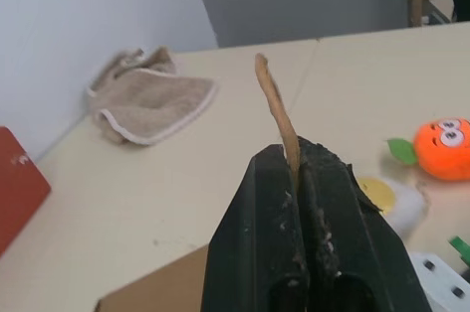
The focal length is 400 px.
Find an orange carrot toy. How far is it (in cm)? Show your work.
Pixel: (455, 149)
Edge pixels: (455, 118), (455, 180)
Size in pixels = 180 - 118 = 62 px
True size ≈ 5.8 cm
Depth = focal length * true size / size in pixels = 400 * 5.8 / 62 = 37.4 cm
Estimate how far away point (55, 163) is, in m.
0.619
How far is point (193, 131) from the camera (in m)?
0.578
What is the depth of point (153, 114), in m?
0.614
